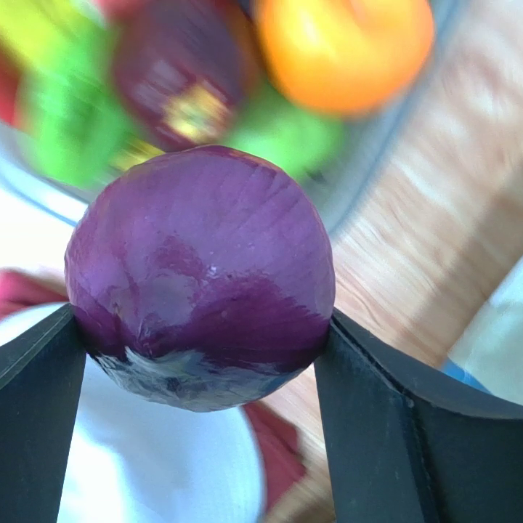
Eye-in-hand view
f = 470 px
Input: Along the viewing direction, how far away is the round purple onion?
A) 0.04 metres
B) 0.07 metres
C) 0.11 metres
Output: C) 0.11 metres
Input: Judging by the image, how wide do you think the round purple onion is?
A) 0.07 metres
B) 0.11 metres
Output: A) 0.07 metres
